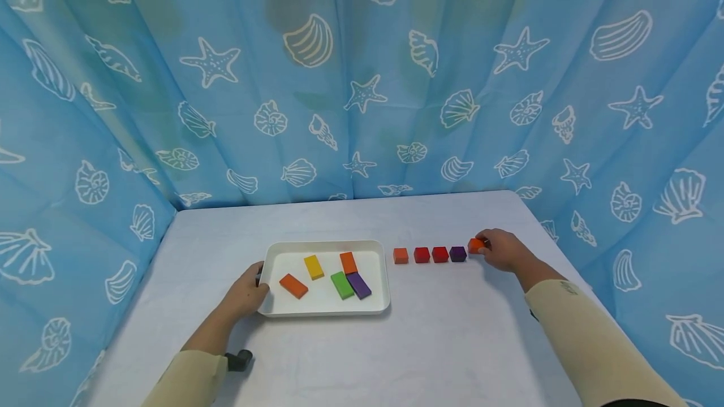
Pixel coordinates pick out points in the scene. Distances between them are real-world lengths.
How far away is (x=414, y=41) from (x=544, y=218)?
698 mm

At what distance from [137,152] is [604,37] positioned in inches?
41.97

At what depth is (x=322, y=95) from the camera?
1.973ft

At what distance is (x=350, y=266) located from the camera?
650 millimetres

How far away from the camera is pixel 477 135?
71.6cm

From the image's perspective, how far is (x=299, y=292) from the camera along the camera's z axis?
1.989 ft

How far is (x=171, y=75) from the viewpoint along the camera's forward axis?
540 millimetres

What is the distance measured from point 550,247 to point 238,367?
0.736m

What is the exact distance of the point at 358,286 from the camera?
61.2cm

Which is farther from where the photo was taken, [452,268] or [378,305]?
[452,268]

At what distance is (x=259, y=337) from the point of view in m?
0.543

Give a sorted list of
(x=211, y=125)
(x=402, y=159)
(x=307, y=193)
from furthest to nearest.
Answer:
(x=307, y=193) > (x=402, y=159) > (x=211, y=125)

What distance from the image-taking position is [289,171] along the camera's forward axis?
74.7 centimetres

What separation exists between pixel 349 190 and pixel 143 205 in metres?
0.495

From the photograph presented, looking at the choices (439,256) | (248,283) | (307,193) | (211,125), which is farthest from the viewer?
(307,193)

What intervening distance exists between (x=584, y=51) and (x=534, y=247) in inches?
18.85

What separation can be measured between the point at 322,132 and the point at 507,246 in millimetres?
484

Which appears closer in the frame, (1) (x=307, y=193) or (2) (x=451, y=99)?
(2) (x=451, y=99)

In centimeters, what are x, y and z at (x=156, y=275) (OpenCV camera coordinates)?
(-44.5, 17.6, 62.6)

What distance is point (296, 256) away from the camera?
2.199 feet

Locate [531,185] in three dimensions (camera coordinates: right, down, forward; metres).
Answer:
(0.535, -0.062, 0.853)

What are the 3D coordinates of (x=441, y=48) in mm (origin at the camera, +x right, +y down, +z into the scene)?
(165, -331, 538)

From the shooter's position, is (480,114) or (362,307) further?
(480,114)
